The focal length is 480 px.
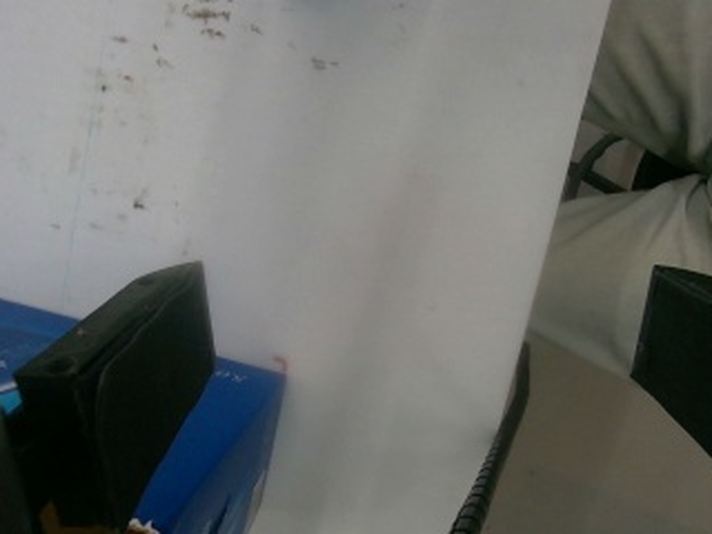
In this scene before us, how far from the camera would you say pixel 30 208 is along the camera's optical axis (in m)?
0.322

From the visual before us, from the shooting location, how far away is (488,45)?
0.286 m

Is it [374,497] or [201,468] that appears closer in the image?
[201,468]

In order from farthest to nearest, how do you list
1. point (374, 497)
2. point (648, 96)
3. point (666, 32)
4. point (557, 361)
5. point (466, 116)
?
point (557, 361)
point (648, 96)
point (666, 32)
point (374, 497)
point (466, 116)

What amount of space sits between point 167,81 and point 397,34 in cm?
14.5

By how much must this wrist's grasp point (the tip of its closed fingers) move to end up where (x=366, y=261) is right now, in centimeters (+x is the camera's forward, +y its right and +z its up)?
(19.1, -0.8, 1.1)

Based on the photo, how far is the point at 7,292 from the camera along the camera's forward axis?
0.328 m

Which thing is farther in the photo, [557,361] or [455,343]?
[557,361]

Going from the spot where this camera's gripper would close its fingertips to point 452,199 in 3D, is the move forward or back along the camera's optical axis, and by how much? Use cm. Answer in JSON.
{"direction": "forward", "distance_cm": 18.2}

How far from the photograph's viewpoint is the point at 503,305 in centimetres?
29.7

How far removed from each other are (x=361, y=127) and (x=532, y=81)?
0.107 metres

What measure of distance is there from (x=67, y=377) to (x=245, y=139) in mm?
262

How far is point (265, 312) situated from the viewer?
12.31 inches

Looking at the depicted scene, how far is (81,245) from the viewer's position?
0.321 m

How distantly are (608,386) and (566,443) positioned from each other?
0.476 ft

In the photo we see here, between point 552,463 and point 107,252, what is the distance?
94.7 cm

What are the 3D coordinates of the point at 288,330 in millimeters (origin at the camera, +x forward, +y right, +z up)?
(312, -43, -41)

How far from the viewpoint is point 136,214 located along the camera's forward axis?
31.5 cm

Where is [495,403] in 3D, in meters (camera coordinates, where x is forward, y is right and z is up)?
(0.303, 0.089, -0.087)

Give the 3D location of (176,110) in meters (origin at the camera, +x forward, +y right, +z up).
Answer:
(0.307, -0.112, 0.098)

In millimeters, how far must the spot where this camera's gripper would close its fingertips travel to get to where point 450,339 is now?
198

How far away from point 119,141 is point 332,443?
23.8 centimetres

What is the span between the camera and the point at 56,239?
32.2 centimetres

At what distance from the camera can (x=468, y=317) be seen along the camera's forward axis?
300 mm

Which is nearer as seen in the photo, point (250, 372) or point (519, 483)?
point (250, 372)

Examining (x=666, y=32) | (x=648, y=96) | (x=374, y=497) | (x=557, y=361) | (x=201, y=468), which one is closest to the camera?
(x=201, y=468)

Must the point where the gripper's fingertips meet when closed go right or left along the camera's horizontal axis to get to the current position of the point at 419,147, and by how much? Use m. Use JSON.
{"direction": "right", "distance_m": 0.024}
